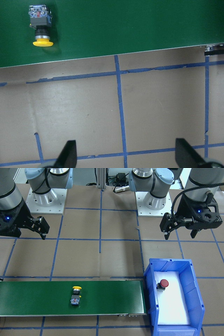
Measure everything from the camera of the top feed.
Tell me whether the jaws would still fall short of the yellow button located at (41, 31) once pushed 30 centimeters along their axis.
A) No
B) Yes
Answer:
A)
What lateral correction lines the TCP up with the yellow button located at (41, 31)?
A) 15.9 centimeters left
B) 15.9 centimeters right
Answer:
A)
